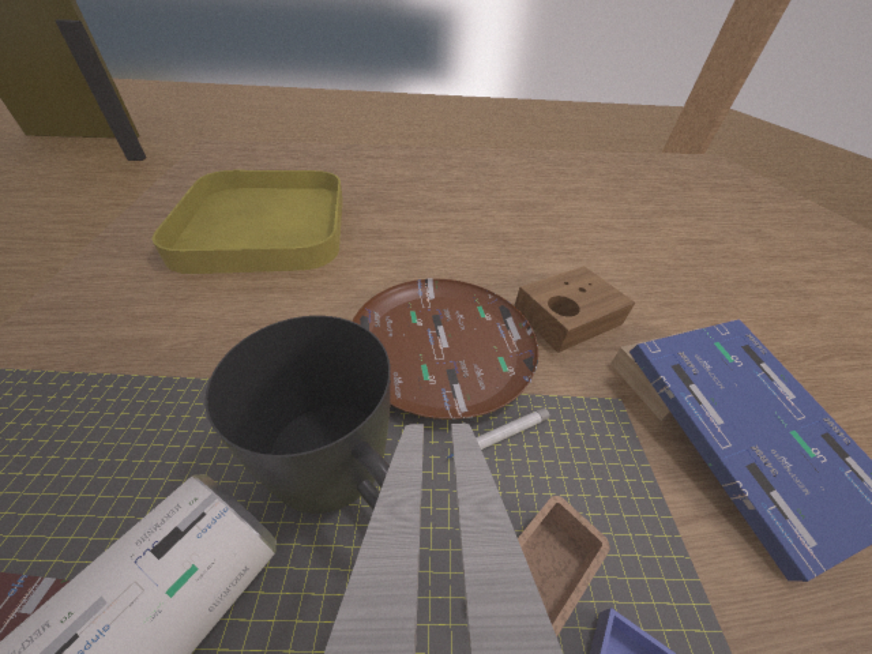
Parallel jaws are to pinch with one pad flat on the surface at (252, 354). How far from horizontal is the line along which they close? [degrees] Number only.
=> 2
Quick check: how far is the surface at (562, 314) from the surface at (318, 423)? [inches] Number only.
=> 11
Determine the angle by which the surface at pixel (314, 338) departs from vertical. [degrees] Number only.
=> 2
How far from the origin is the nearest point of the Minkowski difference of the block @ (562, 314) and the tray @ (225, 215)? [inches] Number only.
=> 9
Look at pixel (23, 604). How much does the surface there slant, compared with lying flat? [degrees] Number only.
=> 0
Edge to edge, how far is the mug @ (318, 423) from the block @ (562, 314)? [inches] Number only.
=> 8
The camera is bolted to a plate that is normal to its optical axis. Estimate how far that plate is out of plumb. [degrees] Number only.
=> 44
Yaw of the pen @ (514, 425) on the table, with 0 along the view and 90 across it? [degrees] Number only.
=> 60
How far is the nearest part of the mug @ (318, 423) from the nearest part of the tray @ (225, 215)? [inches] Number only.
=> 8
